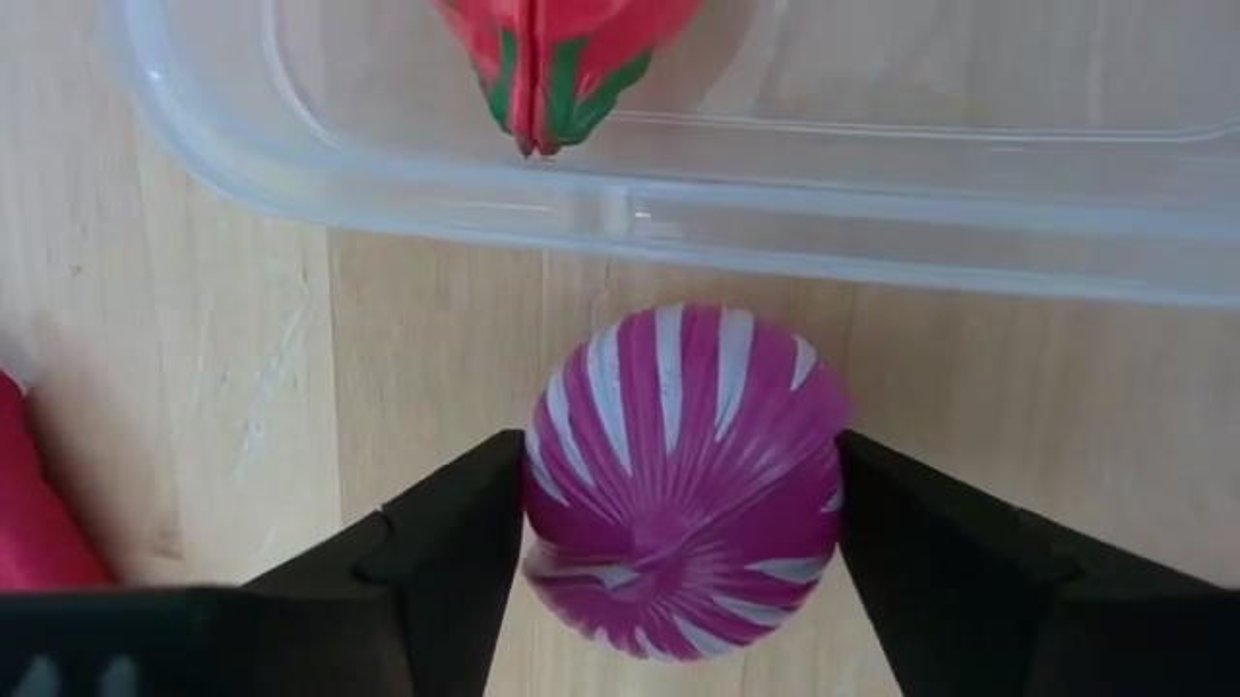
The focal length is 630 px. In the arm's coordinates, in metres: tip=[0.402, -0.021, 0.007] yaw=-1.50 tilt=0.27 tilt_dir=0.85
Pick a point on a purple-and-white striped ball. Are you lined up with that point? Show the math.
Purple-and-white striped ball: at (686, 484)
Where the gripper would land: (683, 464)
Offset right in the picture ≈ 0.002 m
Offset up in the picture ≈ 0.004 m
Picture right, in the arm's axes = (cos(yaw), sin(yaw)) = (cos(-1.50), sin(-1.50)) = (0.071, -0.997)
Picture up, in the arm's axes = (-sin(yaw), cos(yaw)) = (0.997, 0.071)
Move = offset right * picture right + offset up * picture up = 0.002 * (0.071, -0.997) + 0.004 * (0.997, 0.071) = (0.004, -0.002) m
Target = tip + move = (0.402, -0.021) + (0.004, -0.002) = (0.406, -0.023) m
Distance to move = sqrt(0.004^2 + (-0.002)^2) = 0.004 m
Lined up (within 0.02 m)? 0.004 < 0.02, so yes
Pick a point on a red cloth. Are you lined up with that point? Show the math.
Red cloth: at (49, 560)
Where the gripper would land: (683, 464)
Offset right in the picture ≈ -0.155 m
Offset up in the picture ≈ -0.036 m
Picture right, in the arm's axes = (cos(yaw), sin(yaw)) = (cos(-1.50), sin(-1.50)) = (0.071, -0.997)
Picture up, in the arm's axes = (-sin(yaw), cos(yaw)) = (0.997, 0.071)
Move = offset right * picture right + offset up * picture up = -0.155 * (0.071, -0.997) + (-0.036) * (0.997, 0.071) = (-0.047, 0.152) m
Target = tip + move = (0.402, -0.021) + (-0.047, 0.152) = (0.355, 0.131) m
Distance to move = sqrt((-0.047)^2 + 0.152^2) = 0.159 m
Lined up (within 0.02 m)? 0.159 >= 0.02, so no
